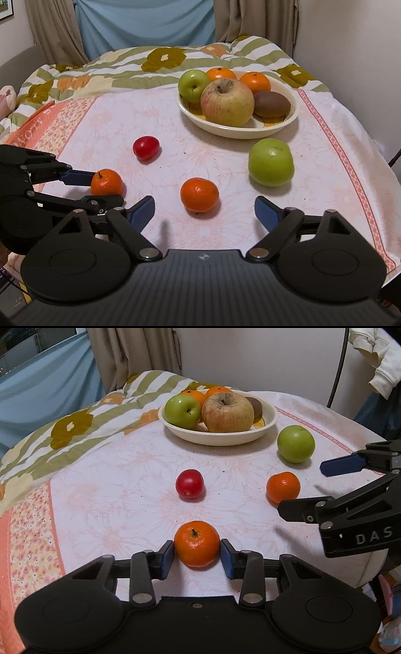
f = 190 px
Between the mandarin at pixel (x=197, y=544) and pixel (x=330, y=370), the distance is 94.8cm.
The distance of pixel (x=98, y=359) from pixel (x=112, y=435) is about 76.3cm.
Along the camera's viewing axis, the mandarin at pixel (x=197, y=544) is 13.6cm out.
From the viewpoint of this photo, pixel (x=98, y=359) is 82.4cm away.
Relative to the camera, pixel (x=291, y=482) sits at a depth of 17.2cm.
